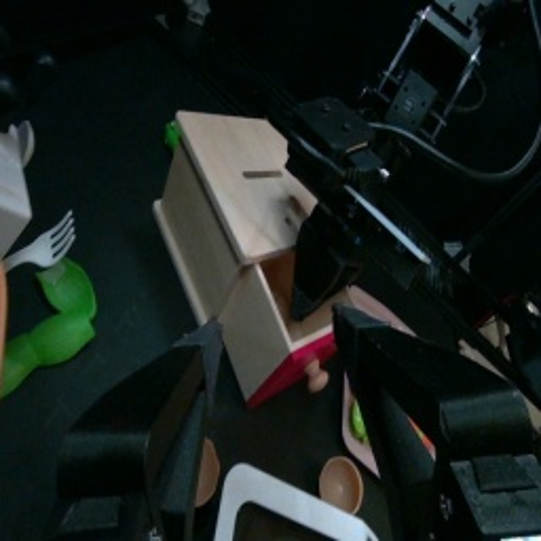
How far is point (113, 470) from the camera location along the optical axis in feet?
0.23

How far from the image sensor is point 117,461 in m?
0.07

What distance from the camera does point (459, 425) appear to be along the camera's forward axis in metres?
0.07

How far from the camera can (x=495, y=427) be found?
71 millimetres

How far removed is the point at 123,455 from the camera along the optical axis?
0.07 m
